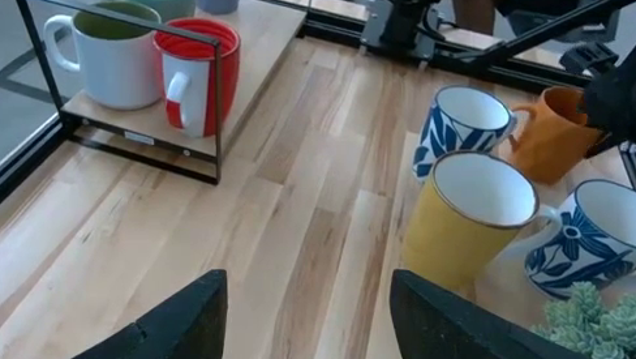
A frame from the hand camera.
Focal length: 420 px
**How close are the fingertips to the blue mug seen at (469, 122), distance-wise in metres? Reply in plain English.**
That's about 0.441 m.

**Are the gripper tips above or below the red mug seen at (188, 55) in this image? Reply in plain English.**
In the image, the gripper tips are below the red mug seen at (188, 55).

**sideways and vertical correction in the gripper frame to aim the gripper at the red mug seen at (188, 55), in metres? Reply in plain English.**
It's 0.095 m to the left and 0.062 m up.

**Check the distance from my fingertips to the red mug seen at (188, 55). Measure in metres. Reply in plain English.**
The gap is 0.348 m.

